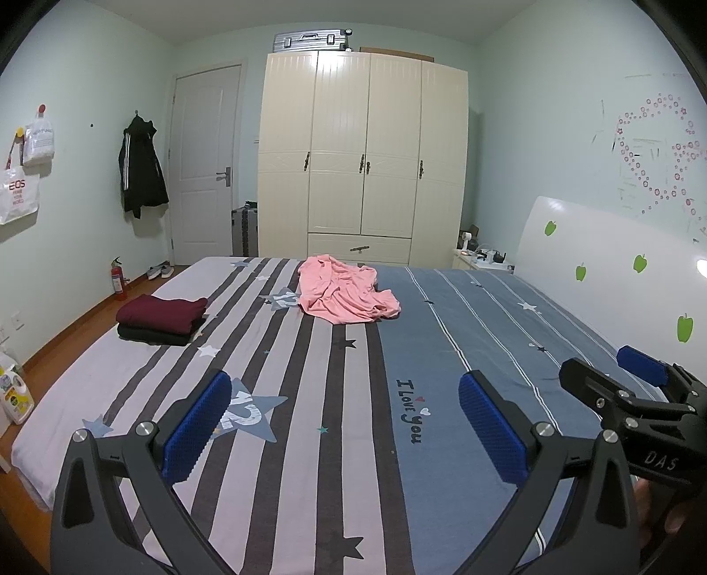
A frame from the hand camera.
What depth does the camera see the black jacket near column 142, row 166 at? 168.7 centimetres from the camera.
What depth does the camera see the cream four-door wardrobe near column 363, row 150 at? 173.5 centimetres from the camera.
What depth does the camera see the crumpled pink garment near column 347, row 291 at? 101.5 centimetres from the camera.
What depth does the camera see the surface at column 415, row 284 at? 120.8 centimetres from the camera.
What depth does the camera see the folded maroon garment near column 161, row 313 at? 68.2 centimetres from the camera.
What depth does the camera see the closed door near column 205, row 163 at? 219.0 centimetres from the camera.
